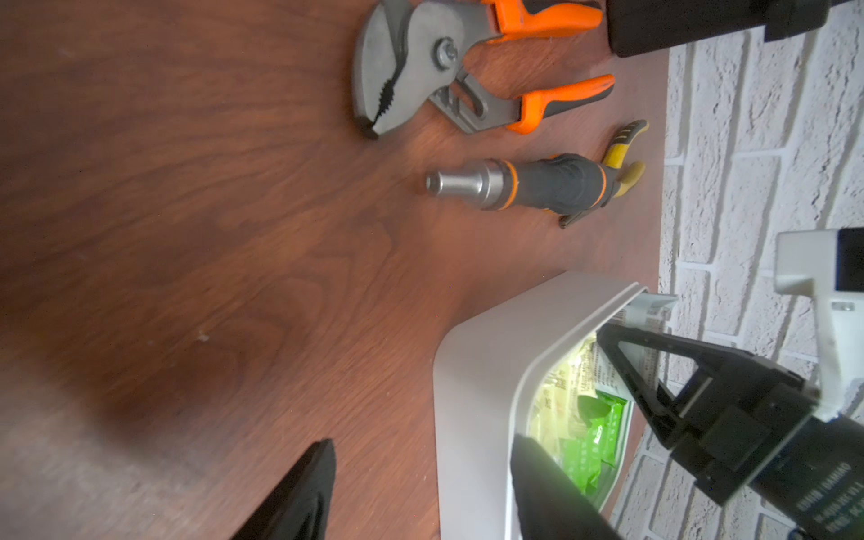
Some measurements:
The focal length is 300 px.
Tell me the along-axis distance from the gripper's tips to the screwdriver. (in cm) Answer in a sentence.
=> Ignoring sideways offset, the screwdriver is ahead of the fingertips along the approach axis by 12.0 centimeters.
what's the forward distance to the orange pliers from the fingertips along the tool axis
(in cm) Answer in a sentence.
=> Looking down the gripper's axis, the fingertips are behind the orange pliers by 7.7 centimeters.
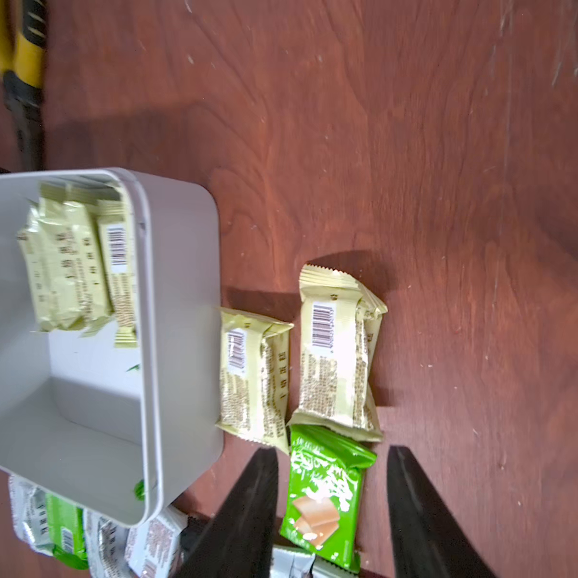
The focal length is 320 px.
Tell me the along-axis distance from the gripper's tips to the green packet seen at 332,462. (in cm) Answer in a sentence.
=> Ignoring sideways offset, the green packet seen at 332,462 is ahead of the fingertips along the approach axis by 5.5 centimeters.
what's the forward distance to the pale yellow packet seen at 255,335 from the fingertips along the tool axis
(in cm) Answer in a sentence.
=> Looking down the gripper's axis, the fingertips are behind the pale yellow packet seen at 255,335 by 8.7 centimeters.
